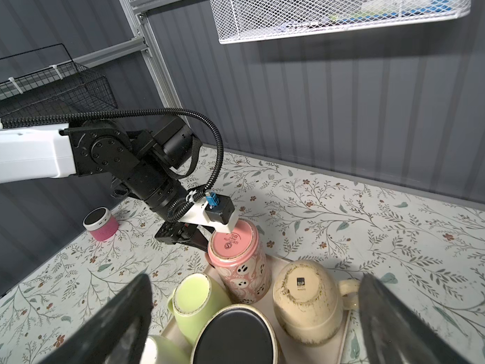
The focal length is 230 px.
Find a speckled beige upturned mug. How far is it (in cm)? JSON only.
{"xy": [306, 298], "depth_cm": 30.8}
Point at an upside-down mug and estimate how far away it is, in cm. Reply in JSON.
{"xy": [238, 269], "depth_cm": 35.7}
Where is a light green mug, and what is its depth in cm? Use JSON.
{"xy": [191, 298], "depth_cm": 33.4}
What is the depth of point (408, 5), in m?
0.31
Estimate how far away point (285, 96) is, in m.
0.60
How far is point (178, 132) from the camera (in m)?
0.35
